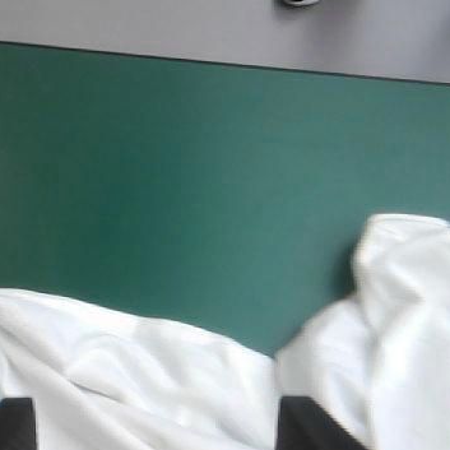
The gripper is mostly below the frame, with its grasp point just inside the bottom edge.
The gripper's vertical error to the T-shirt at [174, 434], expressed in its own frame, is 0.12 m down.
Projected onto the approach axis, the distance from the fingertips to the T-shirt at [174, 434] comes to 0.17 m.
